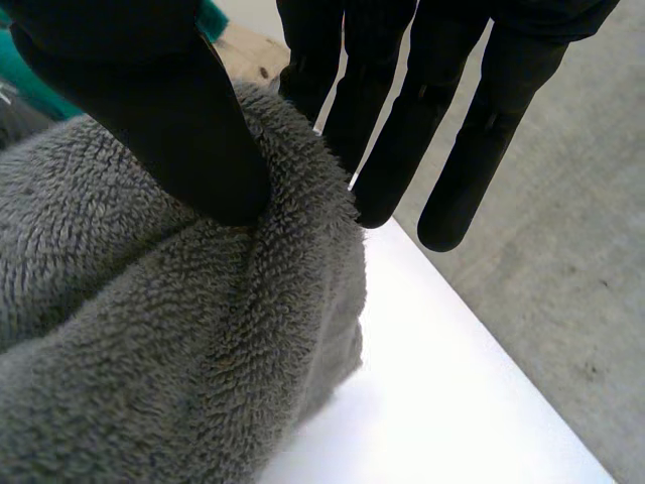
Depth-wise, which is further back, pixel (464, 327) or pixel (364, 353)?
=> pixel (464, 327)
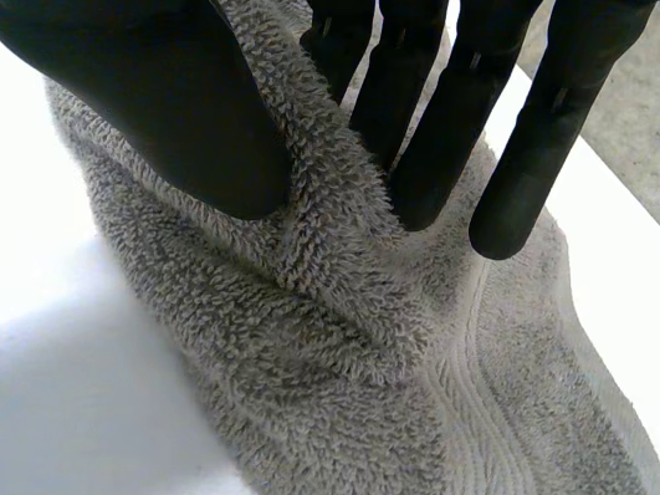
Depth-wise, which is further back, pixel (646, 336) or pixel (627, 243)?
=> pixel (627, 243)
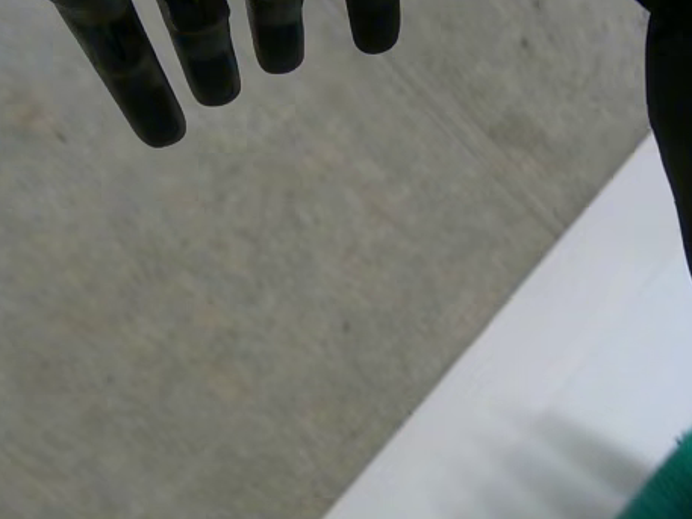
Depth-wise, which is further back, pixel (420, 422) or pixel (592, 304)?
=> pixel (420, 422)
